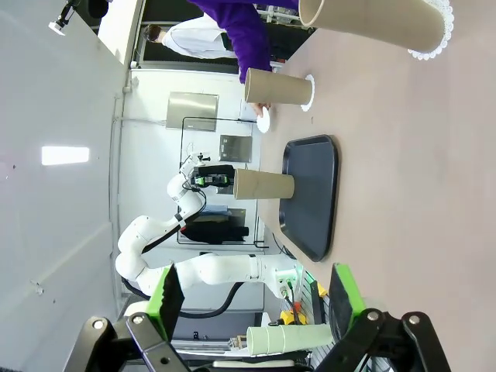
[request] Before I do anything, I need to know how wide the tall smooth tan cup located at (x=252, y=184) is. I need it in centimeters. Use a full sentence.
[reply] A grasp on the tall smooth tan cup located at (x=252, y=184) requires a jaw opening of about 7.0cm.
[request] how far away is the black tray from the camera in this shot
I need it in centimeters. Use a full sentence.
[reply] In this image, the depth of the black tray is roughly 63.9cm.
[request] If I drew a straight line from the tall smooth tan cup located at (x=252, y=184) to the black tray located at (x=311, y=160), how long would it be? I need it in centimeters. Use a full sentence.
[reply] A string stretched from the tall smooth tan cup located at (x=252, y=184) to the black tray located at (x=311, y=160) would measure 16.8cm.
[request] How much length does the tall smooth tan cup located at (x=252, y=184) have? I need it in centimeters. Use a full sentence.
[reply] The longest side of the tall smooth tan cup located at (x=252, y=184) is approximately 16.2cm.
